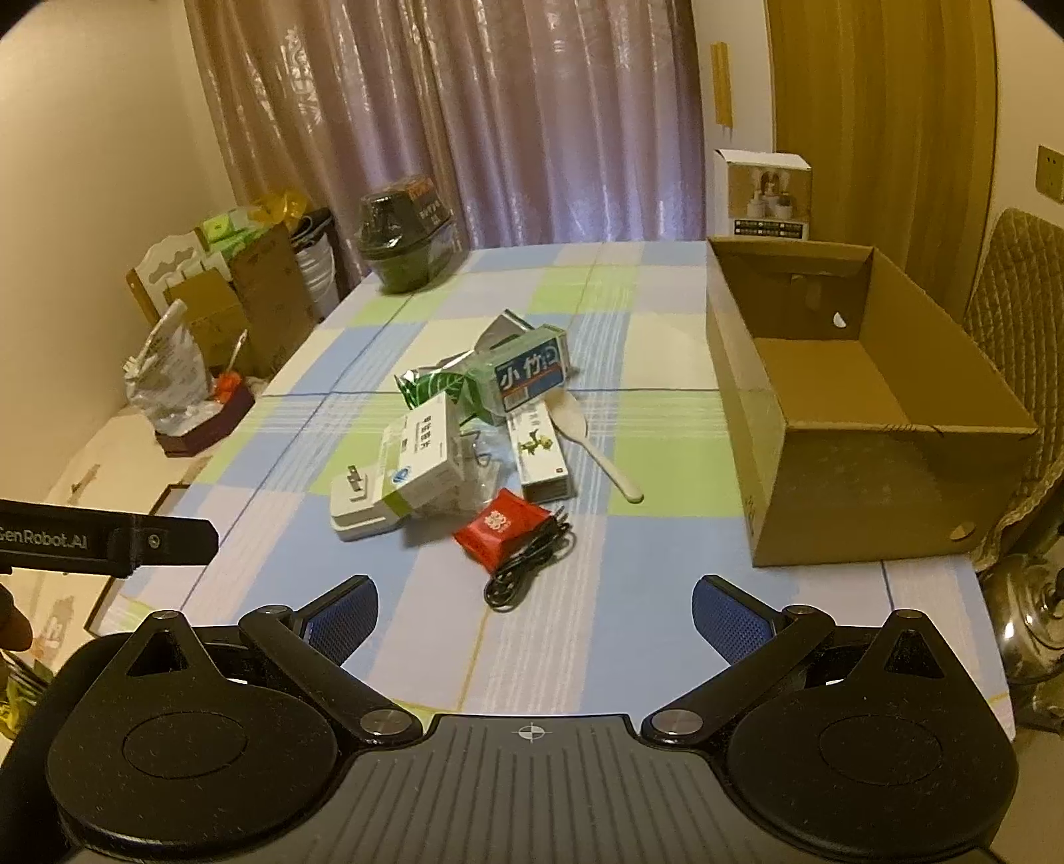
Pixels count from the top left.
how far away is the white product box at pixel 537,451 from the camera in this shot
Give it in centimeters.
41.3
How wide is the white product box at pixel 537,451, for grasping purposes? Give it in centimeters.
3.8
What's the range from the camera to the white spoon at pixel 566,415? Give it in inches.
18.7
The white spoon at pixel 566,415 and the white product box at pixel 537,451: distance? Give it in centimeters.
7.8
